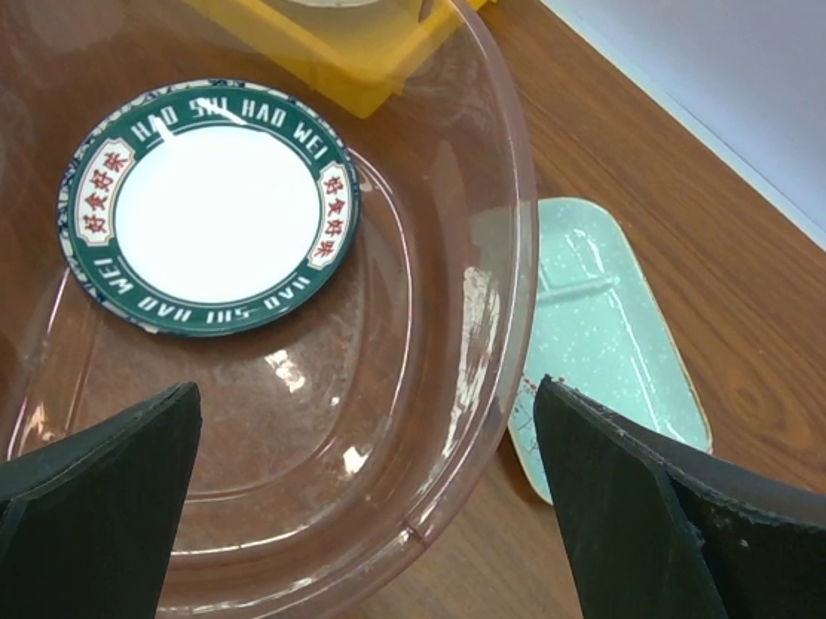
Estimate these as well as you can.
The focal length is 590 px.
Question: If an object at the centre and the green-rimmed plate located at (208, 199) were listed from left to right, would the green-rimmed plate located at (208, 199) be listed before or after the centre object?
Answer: before

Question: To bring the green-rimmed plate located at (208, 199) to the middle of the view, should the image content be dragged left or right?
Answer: right

